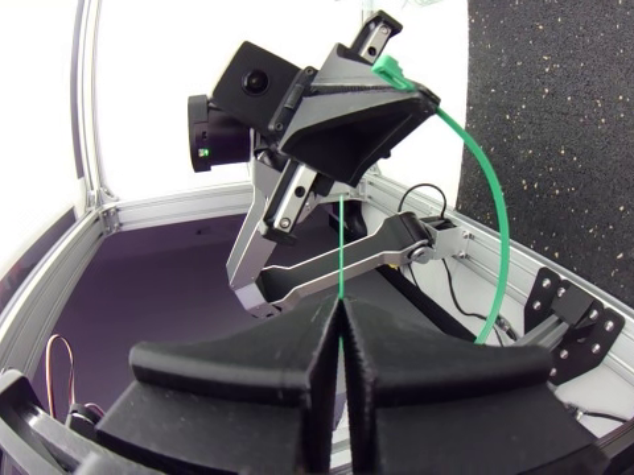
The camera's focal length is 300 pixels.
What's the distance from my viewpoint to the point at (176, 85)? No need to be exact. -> 609 mm
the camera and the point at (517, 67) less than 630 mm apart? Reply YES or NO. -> YES
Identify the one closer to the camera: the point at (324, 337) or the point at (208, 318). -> the point at (324, 337)
